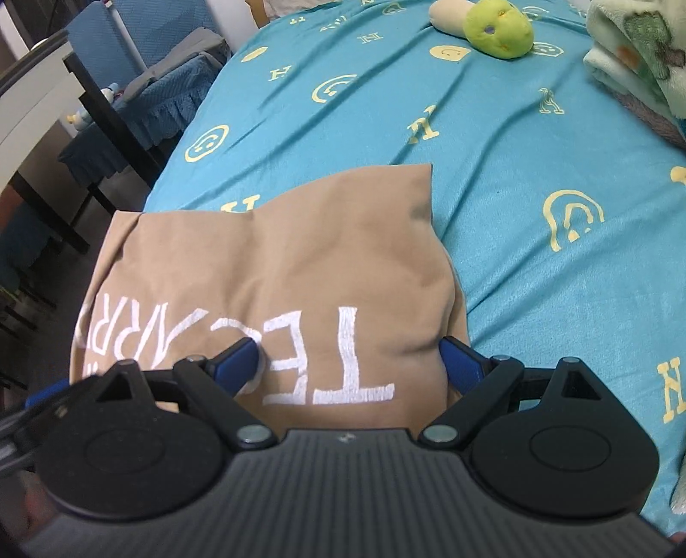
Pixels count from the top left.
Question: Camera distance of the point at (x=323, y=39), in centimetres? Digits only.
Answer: 49.6

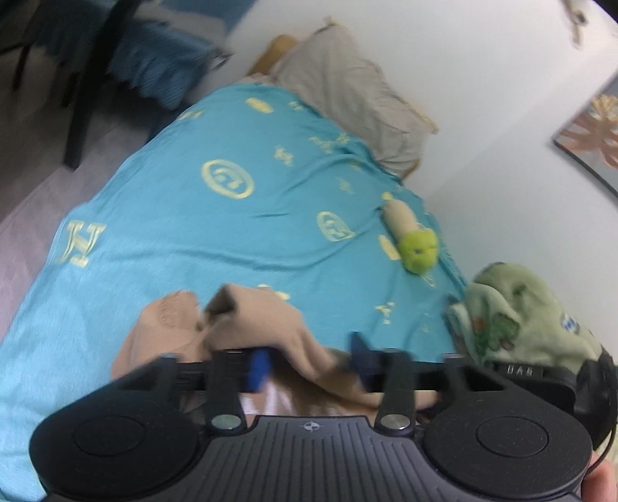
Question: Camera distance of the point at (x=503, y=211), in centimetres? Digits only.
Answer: 105.7

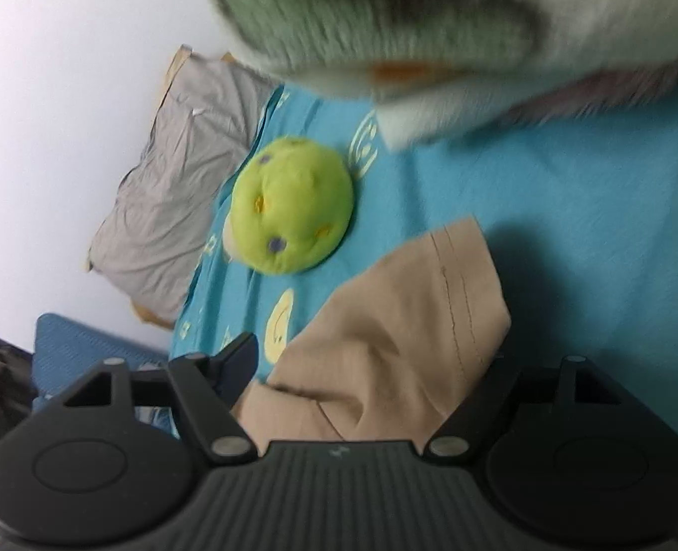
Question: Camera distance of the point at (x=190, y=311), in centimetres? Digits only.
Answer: 74.8

